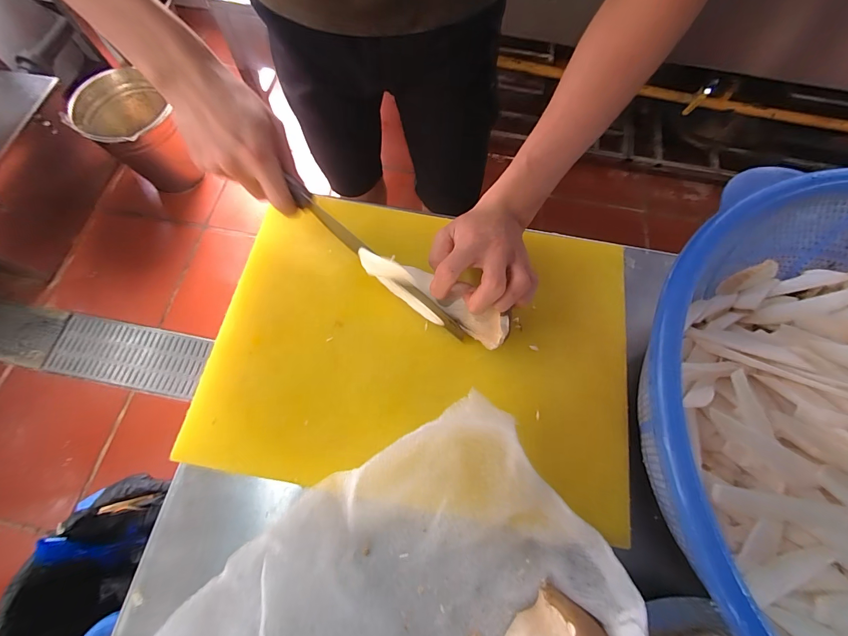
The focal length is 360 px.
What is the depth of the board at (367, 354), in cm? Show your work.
Edges: (186, 410), (630, 493)
Actual size ~ 44.6 cm
Size in pixels = sqrt((630 - 186)**2 + (493 - 410)**2) = 452 px
Depth = focal length * actual size / size in pixels = 360 * 44.6 / 452 = 35.5 cm
